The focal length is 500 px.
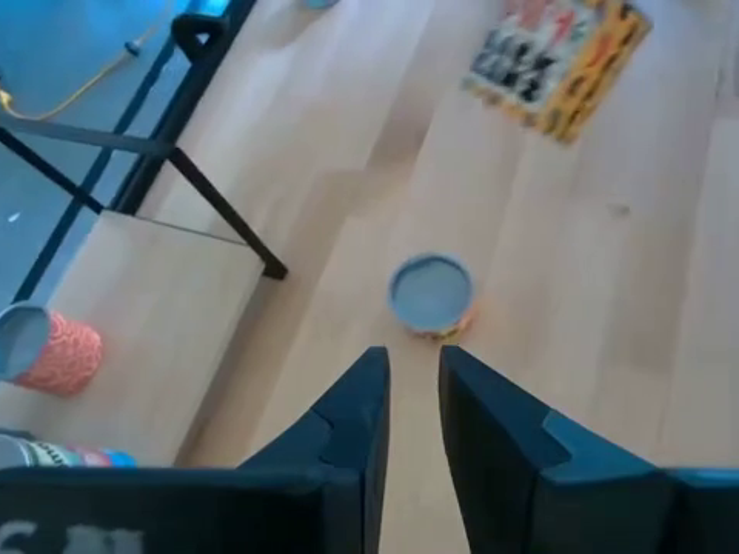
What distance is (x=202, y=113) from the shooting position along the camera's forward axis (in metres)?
0.582

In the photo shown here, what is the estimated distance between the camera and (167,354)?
15.85 inches

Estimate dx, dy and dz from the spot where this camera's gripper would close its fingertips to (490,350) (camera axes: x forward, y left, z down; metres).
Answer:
(0.273, -0.084, 0.036)

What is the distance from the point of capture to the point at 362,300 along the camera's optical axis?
42.9 centimetres

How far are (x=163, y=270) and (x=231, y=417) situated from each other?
144mm

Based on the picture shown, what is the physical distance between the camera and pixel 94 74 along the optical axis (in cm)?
207.8

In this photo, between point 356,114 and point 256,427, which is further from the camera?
point 356,114

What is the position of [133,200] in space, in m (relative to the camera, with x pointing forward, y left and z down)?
(0.540, 0.258, -0.083)

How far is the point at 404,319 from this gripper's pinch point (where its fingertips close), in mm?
268

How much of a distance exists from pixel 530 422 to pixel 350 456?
0.089ft

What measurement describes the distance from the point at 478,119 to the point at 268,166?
21.6cm

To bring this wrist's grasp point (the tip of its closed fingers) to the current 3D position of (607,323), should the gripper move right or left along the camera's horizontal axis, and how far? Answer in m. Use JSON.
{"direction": "right", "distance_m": 0.167}

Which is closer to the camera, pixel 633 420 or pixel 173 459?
pixel 633 420

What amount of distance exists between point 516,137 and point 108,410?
1.382ft

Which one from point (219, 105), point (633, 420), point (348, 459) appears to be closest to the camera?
point (348, 459)

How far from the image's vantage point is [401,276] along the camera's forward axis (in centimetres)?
39.4

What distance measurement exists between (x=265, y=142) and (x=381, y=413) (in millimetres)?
503

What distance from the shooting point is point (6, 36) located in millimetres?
2388

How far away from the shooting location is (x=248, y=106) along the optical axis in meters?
0.568

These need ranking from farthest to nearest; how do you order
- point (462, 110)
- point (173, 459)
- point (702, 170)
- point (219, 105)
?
1. point (219, 105)
2. point (462, 110)
3. point (702, 170)
4. point (173, 459)

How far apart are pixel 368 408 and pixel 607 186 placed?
15.90 inches

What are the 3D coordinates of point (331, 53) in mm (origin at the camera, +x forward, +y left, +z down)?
(571, 43, -256)

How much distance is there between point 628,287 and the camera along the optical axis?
376 mm

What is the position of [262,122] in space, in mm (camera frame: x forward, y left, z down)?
(552, 119, -171)

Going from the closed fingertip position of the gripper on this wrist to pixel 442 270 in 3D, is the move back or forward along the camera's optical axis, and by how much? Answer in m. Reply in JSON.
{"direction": "forward", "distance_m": 0.279}

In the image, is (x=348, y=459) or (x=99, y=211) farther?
(x=99, y=211)

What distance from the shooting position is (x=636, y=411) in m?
0.340
